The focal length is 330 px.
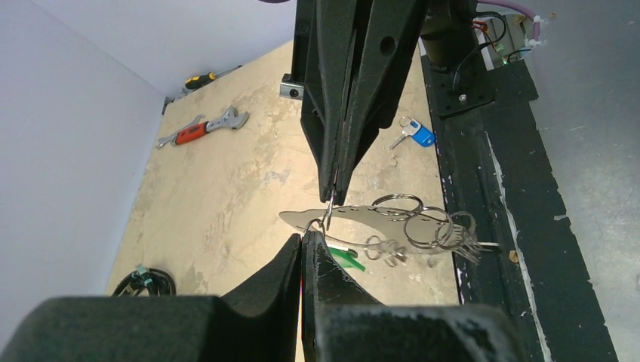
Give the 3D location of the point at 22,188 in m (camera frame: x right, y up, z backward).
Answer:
(-0.591, -0.008, -0.626)

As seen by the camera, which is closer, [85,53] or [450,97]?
[450,97]

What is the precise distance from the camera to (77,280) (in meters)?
0.672

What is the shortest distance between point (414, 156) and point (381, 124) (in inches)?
9.29

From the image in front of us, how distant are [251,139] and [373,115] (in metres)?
0.483

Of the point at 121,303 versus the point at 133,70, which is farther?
the point at 133,70

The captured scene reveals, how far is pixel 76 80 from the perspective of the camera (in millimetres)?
756

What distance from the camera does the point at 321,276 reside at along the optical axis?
0.095 m

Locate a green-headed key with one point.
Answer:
[349, 258]

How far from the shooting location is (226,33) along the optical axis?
30.32 inches

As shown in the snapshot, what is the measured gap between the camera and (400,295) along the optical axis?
36.5cm

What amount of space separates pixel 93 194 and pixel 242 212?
427 millimetres

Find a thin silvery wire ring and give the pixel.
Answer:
(326, 220)

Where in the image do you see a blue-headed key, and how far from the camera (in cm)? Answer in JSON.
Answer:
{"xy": [419, 134], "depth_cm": 43.9}

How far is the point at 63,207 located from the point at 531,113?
86.0 cm

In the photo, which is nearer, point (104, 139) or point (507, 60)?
point (507, 60)

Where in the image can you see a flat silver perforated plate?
(362, 217)

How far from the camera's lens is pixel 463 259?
0.345m

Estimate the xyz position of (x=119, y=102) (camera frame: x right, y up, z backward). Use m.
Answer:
(-0.535, 0.211, -0.836)

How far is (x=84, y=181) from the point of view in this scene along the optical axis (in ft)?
2.378

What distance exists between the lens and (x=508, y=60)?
0.413m
